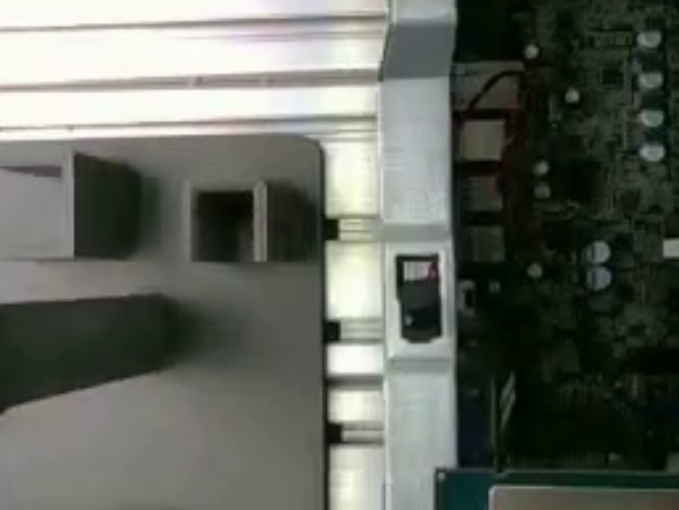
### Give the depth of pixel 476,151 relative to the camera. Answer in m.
Around 0.357 m

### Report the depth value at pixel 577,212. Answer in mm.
Around 374 mm

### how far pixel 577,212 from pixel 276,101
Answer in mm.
Around 127 mm

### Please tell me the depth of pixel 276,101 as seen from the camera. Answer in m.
Around 0.420 m

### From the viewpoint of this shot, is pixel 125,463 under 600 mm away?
Yep

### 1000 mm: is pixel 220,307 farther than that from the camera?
Nope

